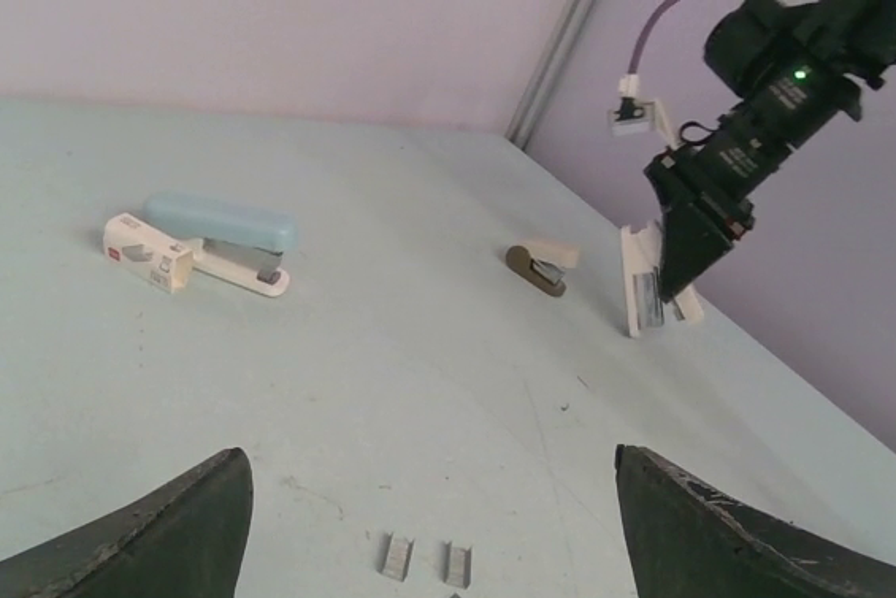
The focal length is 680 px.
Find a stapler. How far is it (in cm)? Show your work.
Location: (238, 237)
Edge pixels: (210, 275), (225, 202)
Apparent span = √((225 - 210)² + (275 - 202)²) = 75 px
True span ≈ 5.3 cm
Depth = focal length × true span / apparent span = 680 × 5.3 / 75 = 48.1 cm
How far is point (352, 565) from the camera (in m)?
0.35
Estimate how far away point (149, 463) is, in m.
0.35
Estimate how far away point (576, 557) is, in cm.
41.7
